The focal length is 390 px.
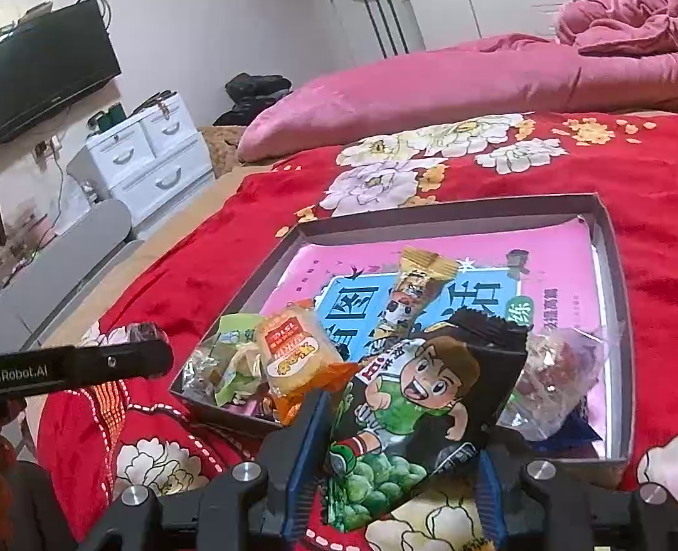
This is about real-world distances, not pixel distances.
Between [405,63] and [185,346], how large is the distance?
2.238ft

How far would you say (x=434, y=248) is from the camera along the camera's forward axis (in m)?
0.331

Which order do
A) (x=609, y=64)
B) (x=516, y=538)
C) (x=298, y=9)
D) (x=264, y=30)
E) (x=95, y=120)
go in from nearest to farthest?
(x=516, y=538) < (x=609, y=64) < (x=95, y=120) < (x=264, y=30) < (x=298, y=9)

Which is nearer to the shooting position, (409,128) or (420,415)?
(420,415)

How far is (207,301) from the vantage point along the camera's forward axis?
1.368 feet

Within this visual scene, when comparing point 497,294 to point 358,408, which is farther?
point 497,294

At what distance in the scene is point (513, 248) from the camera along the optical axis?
0.945 feet

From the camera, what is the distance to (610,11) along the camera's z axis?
22.81 inches

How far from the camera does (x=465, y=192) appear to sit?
15.18 inches

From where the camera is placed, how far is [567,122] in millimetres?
435

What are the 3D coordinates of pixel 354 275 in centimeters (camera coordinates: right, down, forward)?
(1.4, 0.0, 35.0)

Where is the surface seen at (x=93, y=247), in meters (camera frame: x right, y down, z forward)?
(-0.923, -0.115, 1.223)

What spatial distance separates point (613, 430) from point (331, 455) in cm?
14.6

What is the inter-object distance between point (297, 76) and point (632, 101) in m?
2.737

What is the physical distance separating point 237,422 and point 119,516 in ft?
0.601

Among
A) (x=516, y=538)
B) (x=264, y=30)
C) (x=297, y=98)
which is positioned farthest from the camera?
(x=264, y=30)

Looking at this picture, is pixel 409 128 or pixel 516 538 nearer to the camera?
pixel 516 538

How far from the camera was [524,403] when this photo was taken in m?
0.128

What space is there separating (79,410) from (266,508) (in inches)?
15.71

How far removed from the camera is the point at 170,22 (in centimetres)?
178.4

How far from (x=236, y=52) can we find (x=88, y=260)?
1.778 m

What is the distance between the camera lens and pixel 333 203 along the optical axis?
48.3cm

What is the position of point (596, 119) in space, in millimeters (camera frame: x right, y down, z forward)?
(343, -224, 411)
